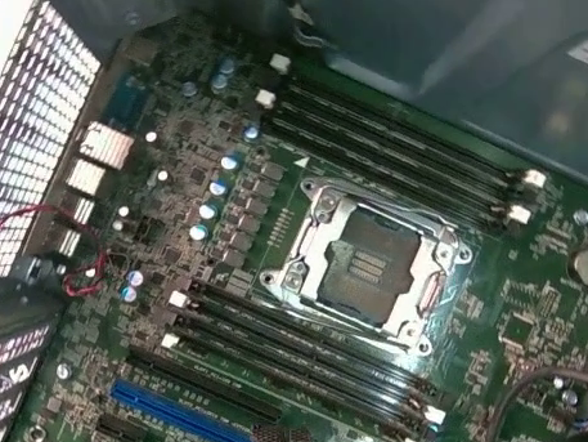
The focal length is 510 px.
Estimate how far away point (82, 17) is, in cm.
20.6
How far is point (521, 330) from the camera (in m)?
0.284
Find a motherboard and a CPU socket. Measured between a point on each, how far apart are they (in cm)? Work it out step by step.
Motherboard: at (335, 264), depth ≈ 28.0 cm
CPU socket: at (369, 263), depth ≈ 28.2 cm
Gap in the image plane ≈ 2.0 cm
Depth gap = 28.2 − 28.0 = 0.2 cm
Total distance = √(gap in the image plane² + depth gap²) = √(2.0² + 0.2²) = 2.0 cm
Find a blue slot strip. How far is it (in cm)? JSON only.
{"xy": [133, 396], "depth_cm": 27.2}
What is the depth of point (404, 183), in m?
0.280
